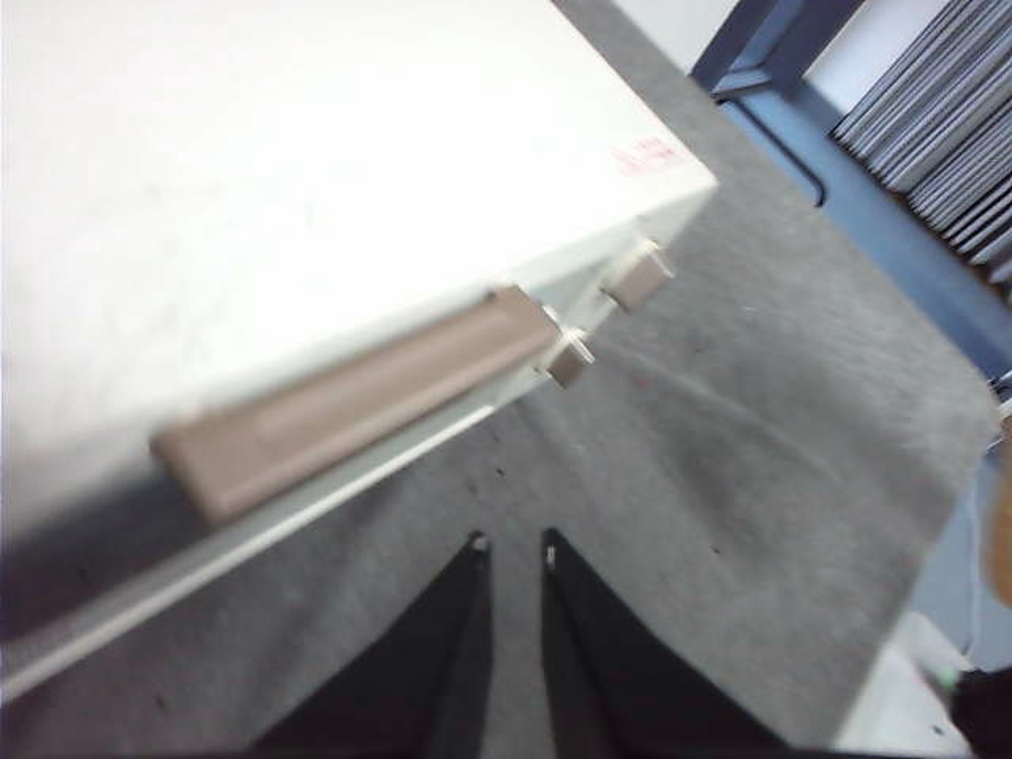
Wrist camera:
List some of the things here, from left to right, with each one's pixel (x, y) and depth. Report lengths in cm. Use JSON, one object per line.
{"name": "white box", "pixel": [209, 203], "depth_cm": 19.7}
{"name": "brown rectangular block", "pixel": [228, 462], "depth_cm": 17.5}
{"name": "brown rectangular block", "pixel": [650, 272], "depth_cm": 34.6}

